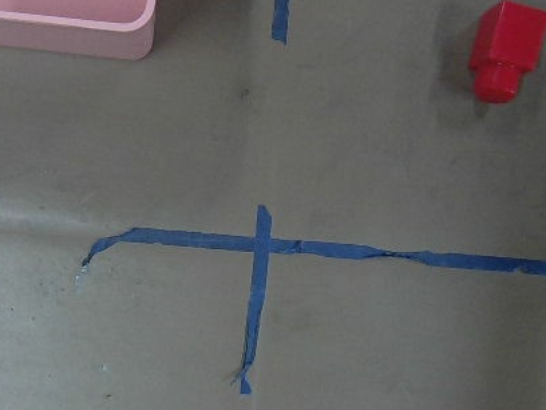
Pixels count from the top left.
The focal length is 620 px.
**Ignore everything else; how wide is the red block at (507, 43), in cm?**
4.0 centimeters

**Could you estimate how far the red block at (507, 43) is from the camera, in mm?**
382 millimeters

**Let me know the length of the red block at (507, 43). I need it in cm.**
6.0 centimeters

